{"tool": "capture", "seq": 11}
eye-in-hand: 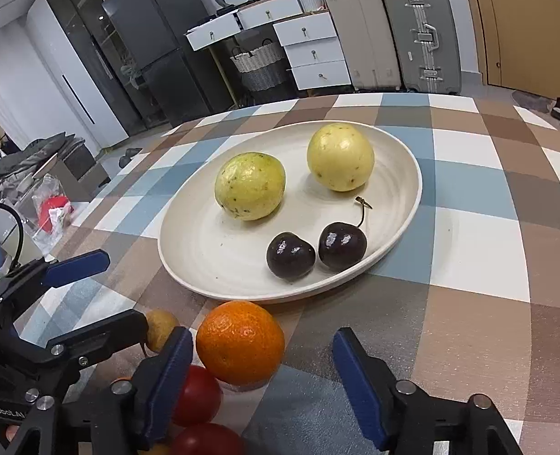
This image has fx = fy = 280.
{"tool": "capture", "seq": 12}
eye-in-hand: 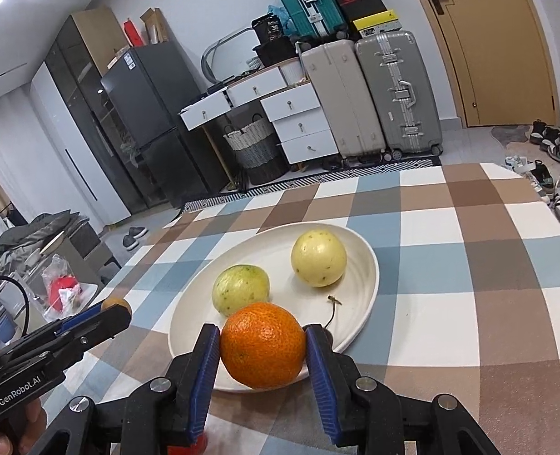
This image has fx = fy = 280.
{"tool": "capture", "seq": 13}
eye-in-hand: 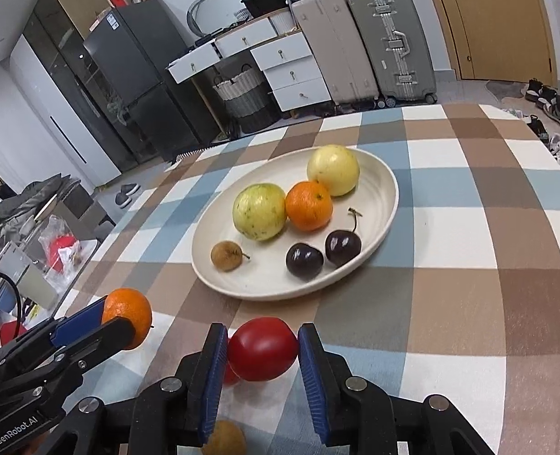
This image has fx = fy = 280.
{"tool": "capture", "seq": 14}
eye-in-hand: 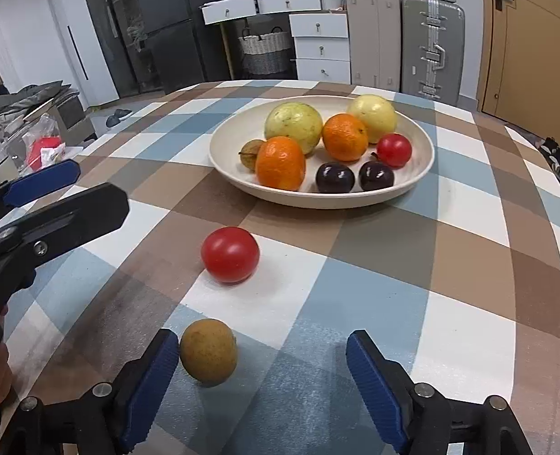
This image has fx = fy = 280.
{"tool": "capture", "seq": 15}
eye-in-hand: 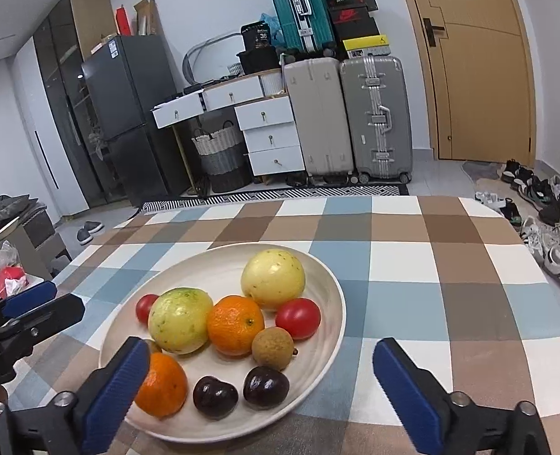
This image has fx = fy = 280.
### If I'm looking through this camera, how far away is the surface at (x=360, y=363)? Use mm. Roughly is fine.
178 mm, roughly.

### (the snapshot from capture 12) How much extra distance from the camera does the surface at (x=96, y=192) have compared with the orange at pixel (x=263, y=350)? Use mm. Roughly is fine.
Roughly 2957 mm farther from the camera.

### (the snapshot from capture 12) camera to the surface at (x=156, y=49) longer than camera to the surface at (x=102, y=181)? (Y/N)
N

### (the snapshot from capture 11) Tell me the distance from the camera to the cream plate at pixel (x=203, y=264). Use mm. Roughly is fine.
Estimated at 210 mm.

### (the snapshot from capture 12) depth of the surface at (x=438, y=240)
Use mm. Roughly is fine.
Estimated at 261 mm.

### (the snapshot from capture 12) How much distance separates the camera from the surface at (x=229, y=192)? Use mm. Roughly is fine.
About 2372 mm from the camera.

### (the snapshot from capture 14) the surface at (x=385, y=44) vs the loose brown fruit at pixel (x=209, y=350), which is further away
That would be the surface at (x=385, y=44).

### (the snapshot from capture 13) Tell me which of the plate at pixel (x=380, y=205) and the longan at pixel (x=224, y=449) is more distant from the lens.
The plate lies farther out.

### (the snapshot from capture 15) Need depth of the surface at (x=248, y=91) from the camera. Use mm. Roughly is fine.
1699 mm, roughly.

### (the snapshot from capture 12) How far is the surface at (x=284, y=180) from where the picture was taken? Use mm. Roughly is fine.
2122 mm from the camera.

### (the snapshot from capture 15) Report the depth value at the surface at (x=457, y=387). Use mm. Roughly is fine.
I'd say 138 mm.

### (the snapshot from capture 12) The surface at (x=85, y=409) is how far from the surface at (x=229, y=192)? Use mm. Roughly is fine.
Around 2378 mm, point to point.

